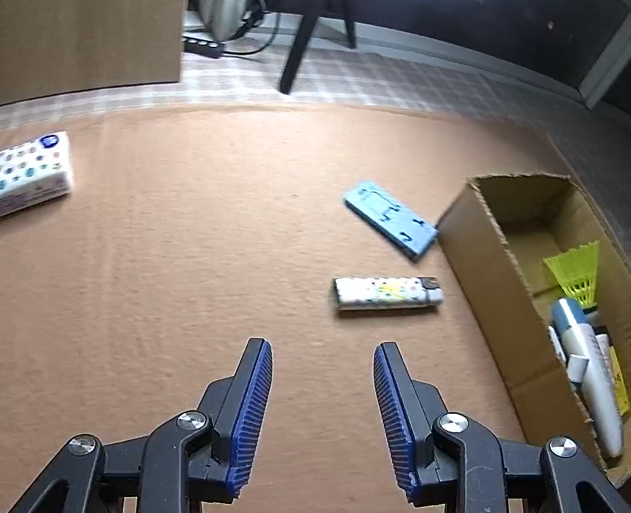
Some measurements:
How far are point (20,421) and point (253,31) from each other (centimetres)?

~48.8 cm.

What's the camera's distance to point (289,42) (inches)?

~17.4 in.

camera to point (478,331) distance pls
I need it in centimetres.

~26.4 cm.

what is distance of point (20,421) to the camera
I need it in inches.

~5.9 in.

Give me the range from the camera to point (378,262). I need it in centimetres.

~27.6 cm.

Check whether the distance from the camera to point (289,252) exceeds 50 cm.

Nope.

